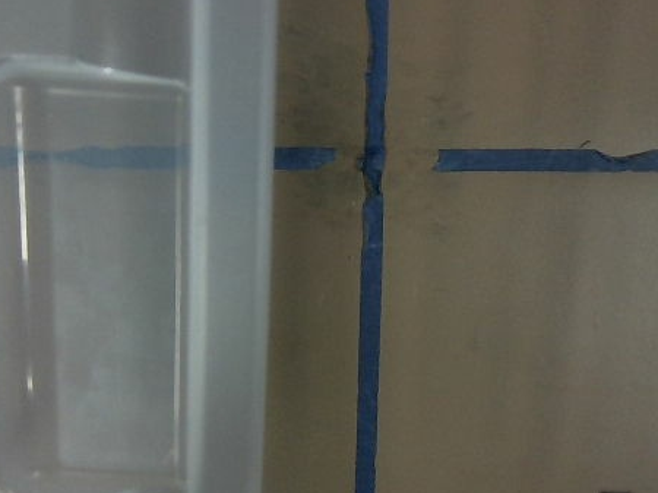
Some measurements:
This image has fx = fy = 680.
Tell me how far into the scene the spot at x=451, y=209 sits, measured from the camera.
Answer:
Its depth is about 31.2 centimeters.
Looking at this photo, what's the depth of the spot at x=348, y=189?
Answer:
Estimated at 31.0 centimeters.
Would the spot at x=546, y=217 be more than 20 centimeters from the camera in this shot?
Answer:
yes
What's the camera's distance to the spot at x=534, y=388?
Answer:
32.9 centimeters.
